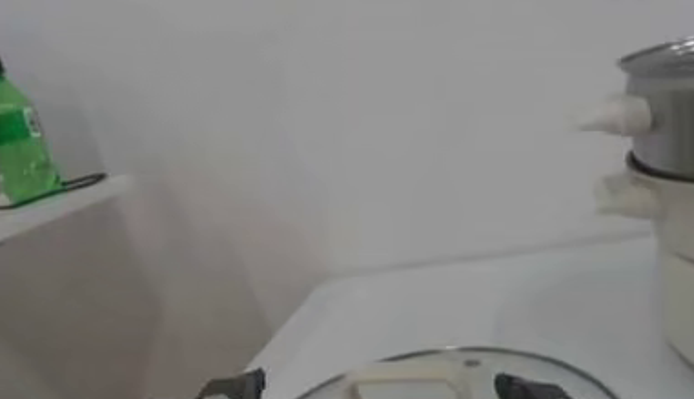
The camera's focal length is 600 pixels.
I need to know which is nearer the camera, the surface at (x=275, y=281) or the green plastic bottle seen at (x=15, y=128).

green plastic bottle seen at (x=15, y=128)

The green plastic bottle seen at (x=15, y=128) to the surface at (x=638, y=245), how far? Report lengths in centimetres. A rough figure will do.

72

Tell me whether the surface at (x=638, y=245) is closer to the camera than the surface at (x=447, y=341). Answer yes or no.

no

